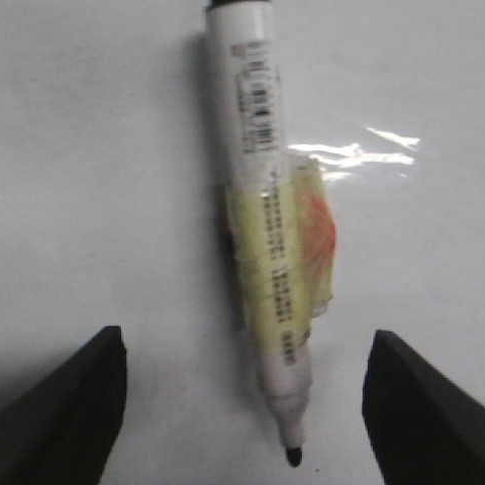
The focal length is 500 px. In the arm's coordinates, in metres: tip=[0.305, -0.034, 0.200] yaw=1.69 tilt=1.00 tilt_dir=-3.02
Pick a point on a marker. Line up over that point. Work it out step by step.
Marker: at (278, 305)
Where the gripper would land: (241, 431)
Offset right in the image ≈ 0.008 m
Offset up in the image ≈ 0.016 m
Image right, in the arm's axes = (cos(yaw), sin(yaw)) = (cos(1.69), sin(1.69)) = (-0.119, 0.993)
Image up, in the arm's axes = (-sin(yaw), cos(yaw)) = (-0.993, -0.119)
Move = offset right * image right + offset up * image up = 0.008 * (-0.119, 0.993) + 0.016 * (-0.993, -0.119) = (-0.017, 0.006) m
Goal = tip + move = (0.305, -0.034) + (-0.017, 0.006) = (0.288, -0.028) m
Length of the move = sqrt((-0.017)^2 + 0.006^2) = 0.018 m
Lined up already (within 0.02 m)? 0.018 < 0.02, so yes
